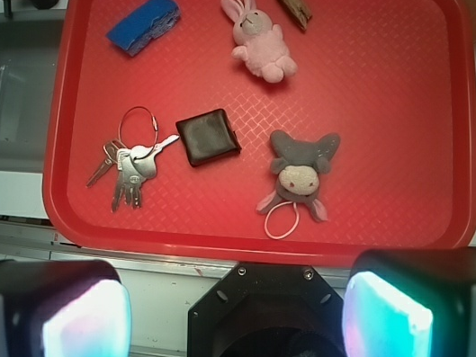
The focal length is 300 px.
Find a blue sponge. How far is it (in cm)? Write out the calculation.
Location: (144, 24)
Opposite edges: (116, 46), (174, 3)
Span in pixels = sqrt((174 - 116)^2 + (46 - 3)^2) = 72 px
Physical span: about 7.4 cm
Distance = focal length * physical span / span in pixels = 300 * 7.4 / 72 = 30.8 cm
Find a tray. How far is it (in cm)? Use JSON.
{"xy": [386, 86], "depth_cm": 29.6}
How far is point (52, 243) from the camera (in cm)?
29.8
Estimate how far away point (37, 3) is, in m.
0.315
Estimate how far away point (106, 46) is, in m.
0.309
